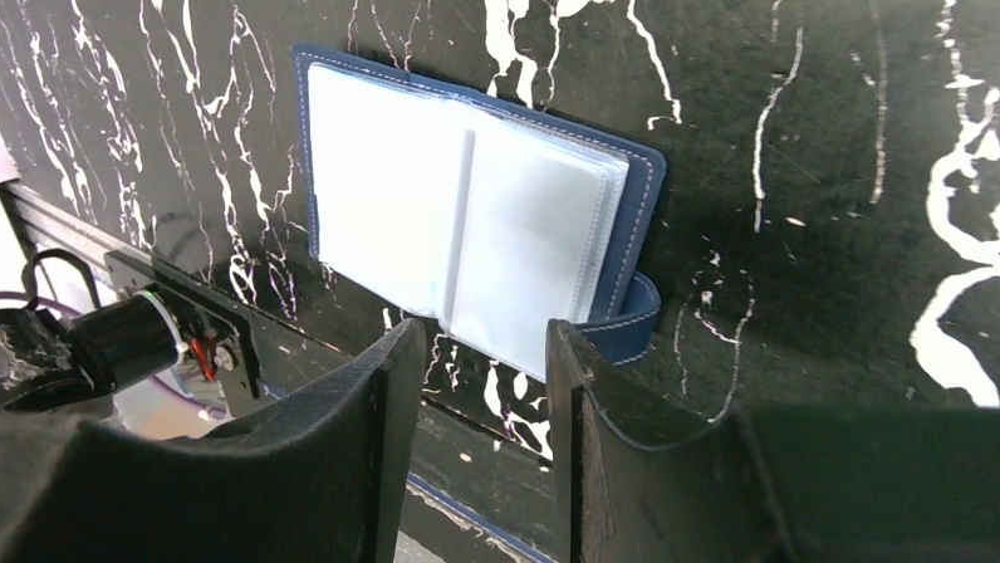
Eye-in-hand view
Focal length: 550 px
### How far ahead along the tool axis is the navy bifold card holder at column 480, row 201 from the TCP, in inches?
2.5 inches

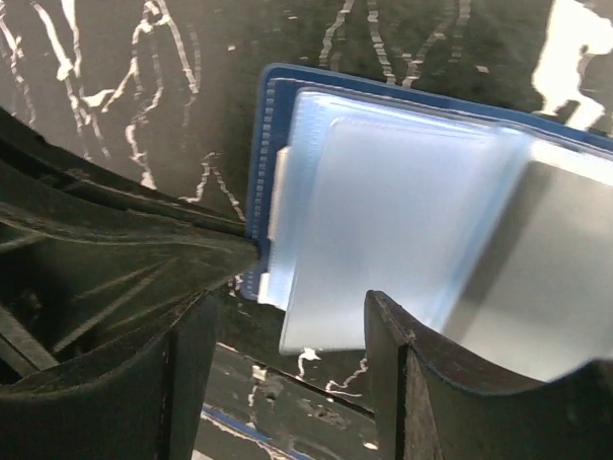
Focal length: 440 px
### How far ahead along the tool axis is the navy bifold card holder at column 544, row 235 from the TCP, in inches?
0.4 inches

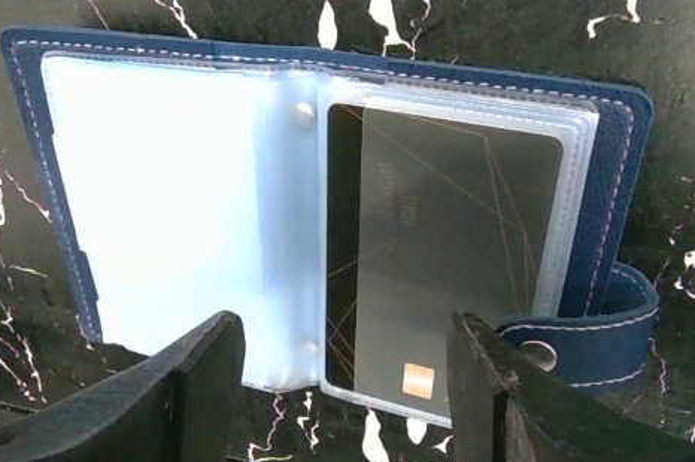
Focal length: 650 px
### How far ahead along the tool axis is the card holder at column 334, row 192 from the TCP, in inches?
1.2 inches

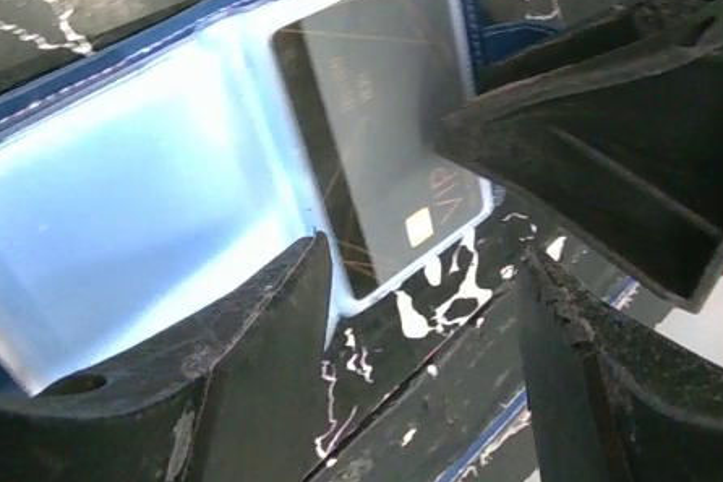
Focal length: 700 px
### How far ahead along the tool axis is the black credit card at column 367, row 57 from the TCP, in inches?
2.1 inches

